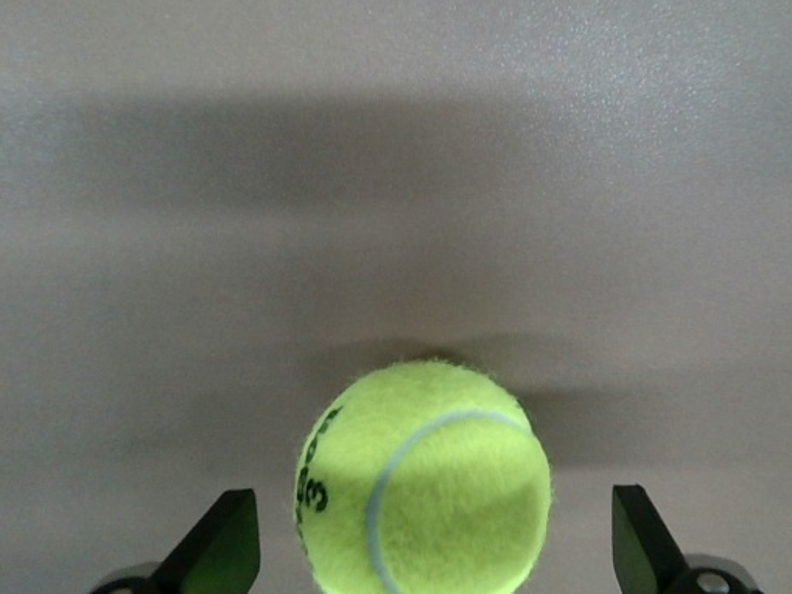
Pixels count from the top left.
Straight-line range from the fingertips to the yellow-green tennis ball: 0.03 metres.
